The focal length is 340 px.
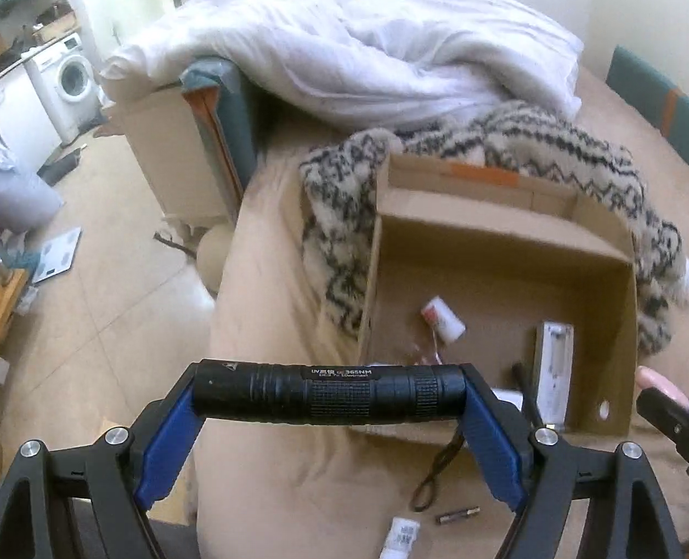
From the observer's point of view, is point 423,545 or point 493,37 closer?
point 423,545

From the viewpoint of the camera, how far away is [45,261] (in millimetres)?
1071

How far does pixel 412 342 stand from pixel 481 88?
22.96 inches

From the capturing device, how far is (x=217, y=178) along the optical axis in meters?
0.58

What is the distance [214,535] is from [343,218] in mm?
391

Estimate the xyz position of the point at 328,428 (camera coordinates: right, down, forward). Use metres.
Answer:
(-0.015, 0.153, 0.322)

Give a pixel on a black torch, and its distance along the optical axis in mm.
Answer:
[329, 391], 94 mm

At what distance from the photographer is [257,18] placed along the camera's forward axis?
0.41m

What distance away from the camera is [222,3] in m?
0.57

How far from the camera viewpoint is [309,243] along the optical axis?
17.03 inches

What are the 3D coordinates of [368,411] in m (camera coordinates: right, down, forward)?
(0.007, 0.039, 0.095)

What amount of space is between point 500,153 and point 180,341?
0.93 m

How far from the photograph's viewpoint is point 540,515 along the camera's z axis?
1.70 inches

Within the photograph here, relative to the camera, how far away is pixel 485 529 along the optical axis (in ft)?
0.82

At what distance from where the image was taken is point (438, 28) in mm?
567

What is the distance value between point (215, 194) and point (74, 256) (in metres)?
0.83

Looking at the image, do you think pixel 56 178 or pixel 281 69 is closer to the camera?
pixel 281 69

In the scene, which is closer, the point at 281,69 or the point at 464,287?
the point at 464,287
